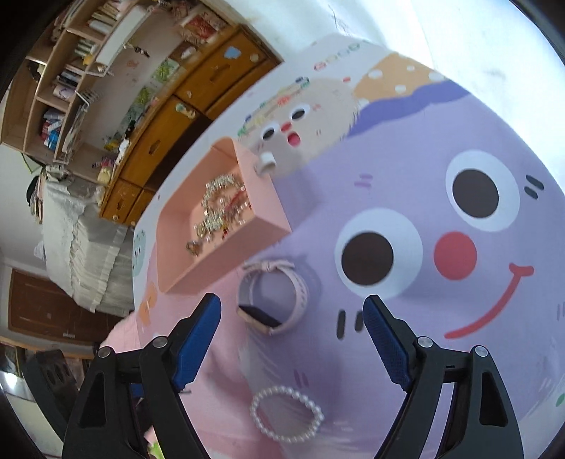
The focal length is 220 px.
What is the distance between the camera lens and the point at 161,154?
84.9 centimetres

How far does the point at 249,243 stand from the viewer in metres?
0.233

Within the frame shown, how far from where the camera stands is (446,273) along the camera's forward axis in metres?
0.146

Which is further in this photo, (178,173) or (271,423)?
(178,173)

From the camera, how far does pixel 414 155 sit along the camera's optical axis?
18.1cm

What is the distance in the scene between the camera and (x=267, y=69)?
68.7 cm

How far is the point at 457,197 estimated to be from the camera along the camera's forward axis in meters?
0.151

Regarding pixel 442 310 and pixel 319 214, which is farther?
pixel 319 214

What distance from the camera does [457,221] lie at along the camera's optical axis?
0.485 feet

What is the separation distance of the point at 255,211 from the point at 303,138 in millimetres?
137

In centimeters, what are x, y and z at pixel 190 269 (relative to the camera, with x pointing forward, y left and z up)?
(24.4, 11.7, -3.3)

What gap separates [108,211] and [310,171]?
127.6 cm

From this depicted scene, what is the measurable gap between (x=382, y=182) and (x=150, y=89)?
1638 millimetres

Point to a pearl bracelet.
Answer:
[286,415]

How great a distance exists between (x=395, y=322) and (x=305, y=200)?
18.1 centimetres

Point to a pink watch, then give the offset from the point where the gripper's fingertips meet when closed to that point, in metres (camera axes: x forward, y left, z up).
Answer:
(272, 300), offset (0.106, 0.019, -0.027)

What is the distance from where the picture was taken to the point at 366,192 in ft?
0.666

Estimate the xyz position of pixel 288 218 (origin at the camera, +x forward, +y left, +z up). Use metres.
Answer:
(0.249, 0.000, 0.027)

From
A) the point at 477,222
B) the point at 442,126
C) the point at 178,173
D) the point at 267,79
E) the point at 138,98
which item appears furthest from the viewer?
the point at 138,98
